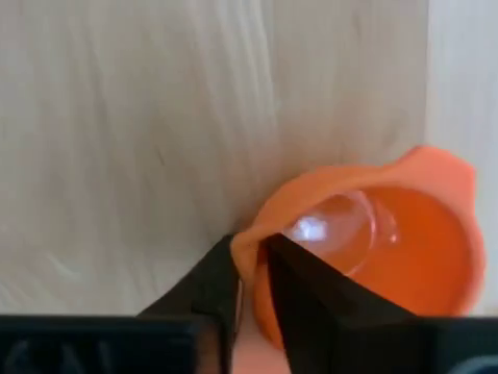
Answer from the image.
the orange cup at (371, 249) left/right of gripper: right
the orange cup at (371, 249) camera distance (inches): 4.3
